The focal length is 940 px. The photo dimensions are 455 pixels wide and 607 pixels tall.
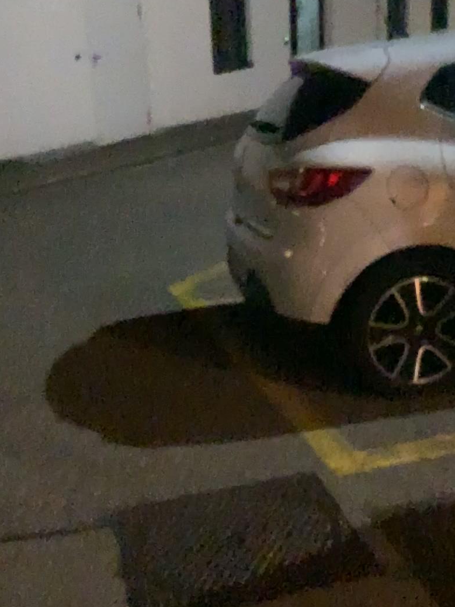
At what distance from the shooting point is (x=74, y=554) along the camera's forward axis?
285cm

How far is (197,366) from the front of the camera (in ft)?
14.5

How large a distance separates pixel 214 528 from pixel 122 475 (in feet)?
1.79

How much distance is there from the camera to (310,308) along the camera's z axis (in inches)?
144

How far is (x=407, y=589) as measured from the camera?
250 centimetres

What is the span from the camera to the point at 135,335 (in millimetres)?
4911

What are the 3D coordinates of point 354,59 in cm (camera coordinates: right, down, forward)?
(52, -100, 386)

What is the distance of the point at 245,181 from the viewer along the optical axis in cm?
408

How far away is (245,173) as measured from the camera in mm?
4062

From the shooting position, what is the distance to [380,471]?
324cm

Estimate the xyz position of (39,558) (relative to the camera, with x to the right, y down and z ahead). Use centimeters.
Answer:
(-56, 76, 284)

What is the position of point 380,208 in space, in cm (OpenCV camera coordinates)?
(58, -36, 355)

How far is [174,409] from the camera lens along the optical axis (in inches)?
153
